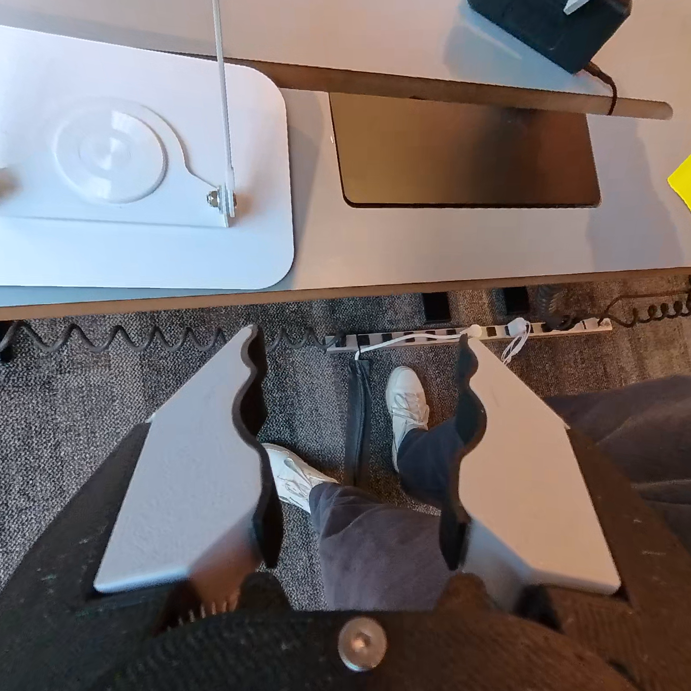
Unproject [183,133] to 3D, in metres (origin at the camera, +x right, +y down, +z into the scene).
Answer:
(-0.112, -0.147, 0.300)

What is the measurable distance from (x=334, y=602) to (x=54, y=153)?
490 millimetres

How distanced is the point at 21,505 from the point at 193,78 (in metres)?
0.946

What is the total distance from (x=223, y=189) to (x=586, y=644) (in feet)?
0.938

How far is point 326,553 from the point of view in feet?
1.688

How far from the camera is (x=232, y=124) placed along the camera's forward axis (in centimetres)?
31.0

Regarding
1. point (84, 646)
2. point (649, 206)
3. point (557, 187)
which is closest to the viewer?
point (84, 646)

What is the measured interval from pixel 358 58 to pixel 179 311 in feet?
2.564

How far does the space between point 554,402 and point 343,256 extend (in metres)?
0.326

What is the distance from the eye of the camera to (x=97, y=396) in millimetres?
922

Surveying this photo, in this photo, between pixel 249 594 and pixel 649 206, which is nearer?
pixel 249 594

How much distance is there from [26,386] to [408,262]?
0.943 meters

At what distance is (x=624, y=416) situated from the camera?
0.341 m

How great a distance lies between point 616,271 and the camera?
0.373 meters

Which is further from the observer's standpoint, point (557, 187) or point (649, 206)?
point (649, 206)

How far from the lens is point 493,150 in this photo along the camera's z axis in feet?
1.185

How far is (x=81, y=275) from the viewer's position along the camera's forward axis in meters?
0.269

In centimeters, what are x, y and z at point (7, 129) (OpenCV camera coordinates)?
(-20.9, -13.3, 27.5)

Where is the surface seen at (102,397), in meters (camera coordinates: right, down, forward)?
(-0.539, 0.124, 0.923)

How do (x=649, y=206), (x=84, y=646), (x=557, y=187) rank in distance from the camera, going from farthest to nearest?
1. (x=649, y=206)
2. (x=557, y=187)
3. (x=84, y=646)

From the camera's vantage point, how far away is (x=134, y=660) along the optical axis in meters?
0.049

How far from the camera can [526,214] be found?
0.358 m

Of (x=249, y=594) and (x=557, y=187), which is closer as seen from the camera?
(x=249, y=594)
